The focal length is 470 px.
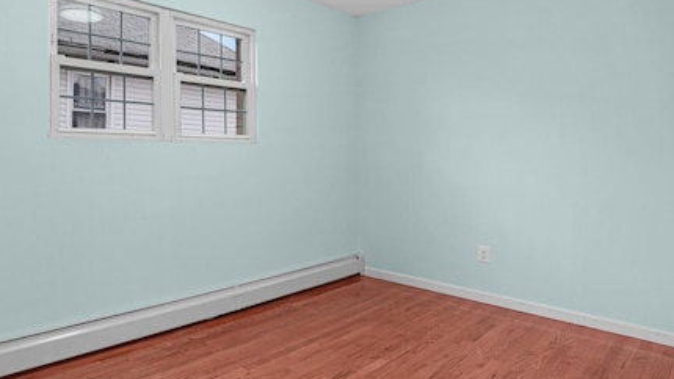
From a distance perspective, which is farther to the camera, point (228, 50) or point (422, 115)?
point (422, 115)

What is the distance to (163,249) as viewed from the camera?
306cm

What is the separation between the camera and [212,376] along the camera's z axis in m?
2.45

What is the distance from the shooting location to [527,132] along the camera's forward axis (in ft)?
12.0

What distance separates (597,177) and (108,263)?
10.7ft

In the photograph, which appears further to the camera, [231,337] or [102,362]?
[231,337]

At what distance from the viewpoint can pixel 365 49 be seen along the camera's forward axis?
459cm

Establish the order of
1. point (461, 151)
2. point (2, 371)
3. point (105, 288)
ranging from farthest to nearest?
point (461, 151)
point (105, 288)
point (2, 371)

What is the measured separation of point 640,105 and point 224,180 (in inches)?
112

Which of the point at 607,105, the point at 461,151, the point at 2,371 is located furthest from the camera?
the point at 461,151

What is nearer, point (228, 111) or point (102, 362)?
point (102, 362)

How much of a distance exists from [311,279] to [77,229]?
6.77 feet

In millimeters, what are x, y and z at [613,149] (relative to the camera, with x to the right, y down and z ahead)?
(1815, -274, 3299)

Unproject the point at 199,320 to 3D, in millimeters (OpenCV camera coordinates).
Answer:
(-966, 912, 3216)

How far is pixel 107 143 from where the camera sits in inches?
107

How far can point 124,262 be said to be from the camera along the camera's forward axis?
9.31 feet

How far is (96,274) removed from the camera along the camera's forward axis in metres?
2.70

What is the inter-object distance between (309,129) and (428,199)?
4.02ft

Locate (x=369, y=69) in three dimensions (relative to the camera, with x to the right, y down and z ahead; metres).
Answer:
(0.30, -1.18, 4.56)

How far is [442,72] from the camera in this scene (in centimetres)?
408

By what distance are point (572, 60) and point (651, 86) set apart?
50 cm

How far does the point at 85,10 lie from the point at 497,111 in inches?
121

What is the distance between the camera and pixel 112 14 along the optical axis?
2814 millimetres
